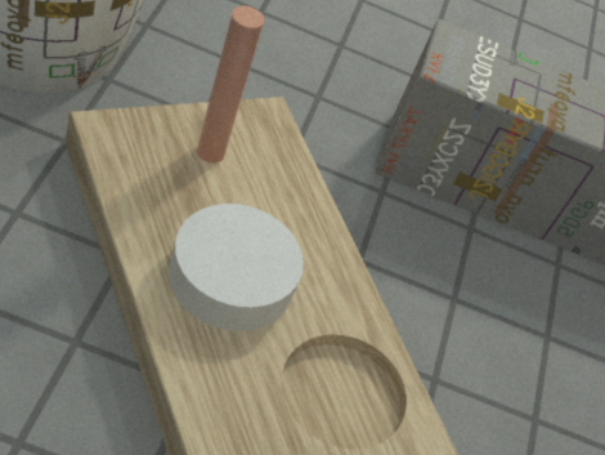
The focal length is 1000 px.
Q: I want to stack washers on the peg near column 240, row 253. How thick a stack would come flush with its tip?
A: 0.013 m.
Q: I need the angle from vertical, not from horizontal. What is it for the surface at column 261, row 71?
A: 90°.
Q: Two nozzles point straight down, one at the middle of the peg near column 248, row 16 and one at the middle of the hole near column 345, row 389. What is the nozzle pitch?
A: 0.097 m.
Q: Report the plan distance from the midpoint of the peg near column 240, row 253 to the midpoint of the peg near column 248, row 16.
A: 0.052 m.
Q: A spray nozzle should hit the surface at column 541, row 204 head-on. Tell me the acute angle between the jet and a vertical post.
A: 90°.
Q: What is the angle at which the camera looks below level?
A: 48°.
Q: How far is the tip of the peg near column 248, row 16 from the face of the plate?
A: 0.059 m.
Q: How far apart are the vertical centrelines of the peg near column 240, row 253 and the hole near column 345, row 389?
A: 0.049 m.
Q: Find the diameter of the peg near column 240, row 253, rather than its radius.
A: 0.039 m.
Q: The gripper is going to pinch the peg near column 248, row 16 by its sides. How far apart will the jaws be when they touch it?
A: 0.010 m.
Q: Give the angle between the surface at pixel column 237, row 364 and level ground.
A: 0°.
